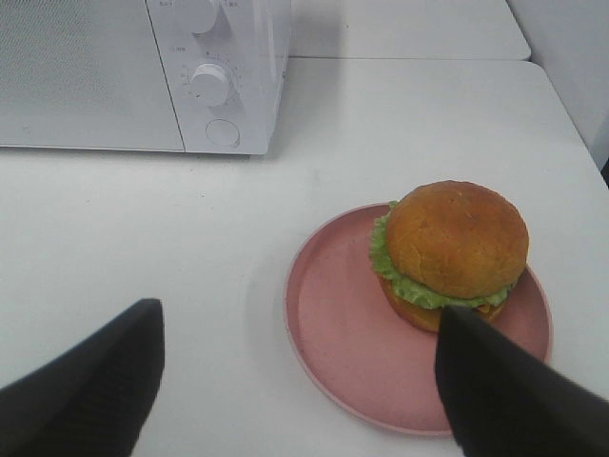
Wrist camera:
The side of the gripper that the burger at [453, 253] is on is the right.
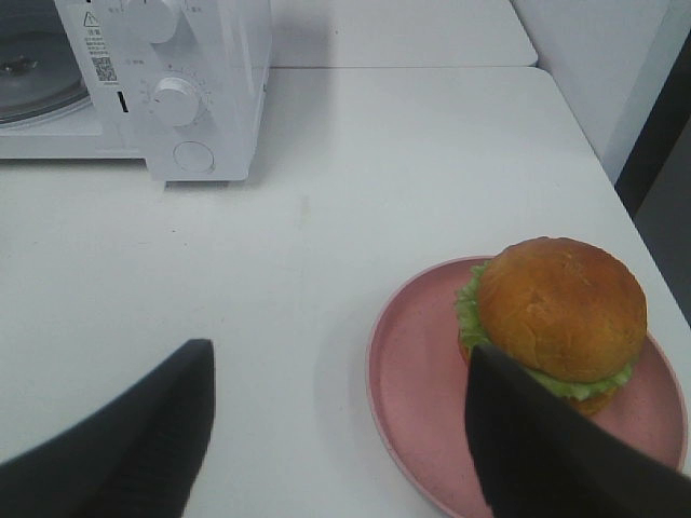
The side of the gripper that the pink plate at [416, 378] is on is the right.
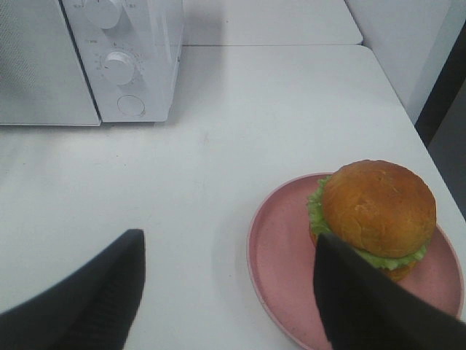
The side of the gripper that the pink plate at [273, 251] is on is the right.
